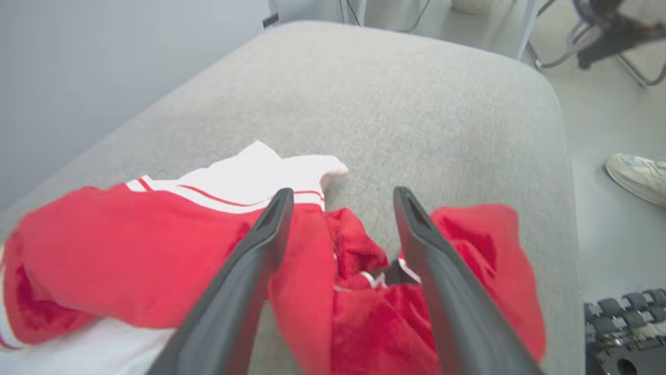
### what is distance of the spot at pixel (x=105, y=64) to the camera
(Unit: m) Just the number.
0.408

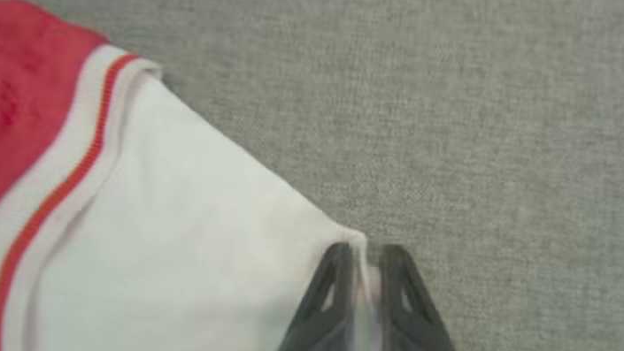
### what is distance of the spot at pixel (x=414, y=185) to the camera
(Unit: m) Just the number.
0.109

